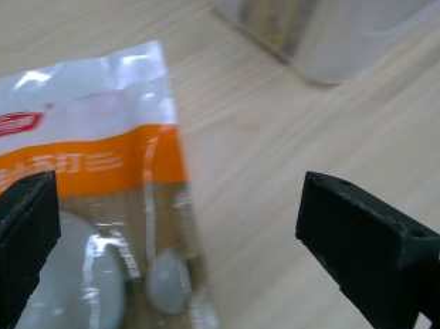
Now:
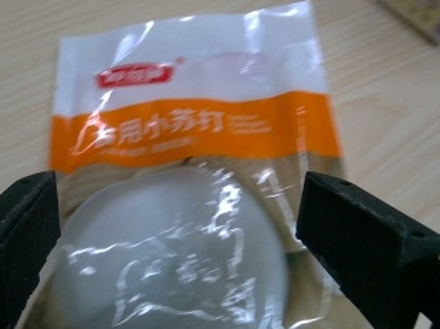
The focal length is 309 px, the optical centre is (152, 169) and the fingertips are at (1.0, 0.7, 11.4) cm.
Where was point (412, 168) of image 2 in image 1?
[262, 180]
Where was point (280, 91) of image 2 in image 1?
[133, 126]
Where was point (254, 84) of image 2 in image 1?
[112, 121]
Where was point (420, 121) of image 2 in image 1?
[272, 134]
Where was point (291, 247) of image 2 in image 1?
[129, 276]
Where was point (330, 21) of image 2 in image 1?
[197, 50]
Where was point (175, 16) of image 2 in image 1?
[46, 65]
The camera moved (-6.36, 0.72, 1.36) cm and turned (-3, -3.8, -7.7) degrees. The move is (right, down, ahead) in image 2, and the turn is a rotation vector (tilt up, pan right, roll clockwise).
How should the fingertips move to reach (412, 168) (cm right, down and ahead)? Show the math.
In image 1: (262, 180)
Lens distortion: small
Without the rotation = (262, 180) rotated by (3, 3.8, 7.7) degrees = (284, 180)
Disparity in x = 284 - 412 = -128 px
Pixels from centre = 284 - 152 = 132 px
Depth = (focal length × move right - pixels from centre × move ahead) / disparity = (309 × (-6.36) - 132 × 1.36) / (-128) = (-1965.24 - 179.52) / (-128) = -2144.76 / (-128) = 16.8 cm
Right of the camera ≈ 14.3 cm
Down from the camera ≈ -0.1 cm
Offset = (right, down, depth) - fingertips = (14.3, -0.1, 16.8) - (1.0, 0.7, 11.4) = (13.3, -0.8, 5.4) cm
Between the fingers? no
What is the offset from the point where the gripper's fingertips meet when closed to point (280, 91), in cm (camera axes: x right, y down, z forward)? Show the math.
In image 1: (133, 126)
Lens distortion: small
Without the rotation = (133, 126) rotated by (3, 3.8, 7.7) degrees = (160, 109)
Disparity in x = 160 - 280 = -120 px
Pixels from centre = 160 - 152 = 8 px
Depth = (focal length × move right - pixels from centre × move ahead) / disparity = (309 × (-6.36) - 8 × 1.36) / (-120) = (-1965.24 - 10.88) / (-120) = -1976.12 / (-120) = 16.5 cm
Right of the camera = (x - centre x) × depth / focal length = (280 - 152) × 16.5 / 309 = 6.8 cm
Down from the camera = (y - centre y) × depth / focal length = (91 - 169) × 16.5 / 309 = -4.2 cm
Offset = (right, down, depth) - fingertips = (6.8, -4.2, 16.5) - (1.0, 0.7, 11.4) = (5.8, -4.9, 5.1) cm
Between the fingers? no
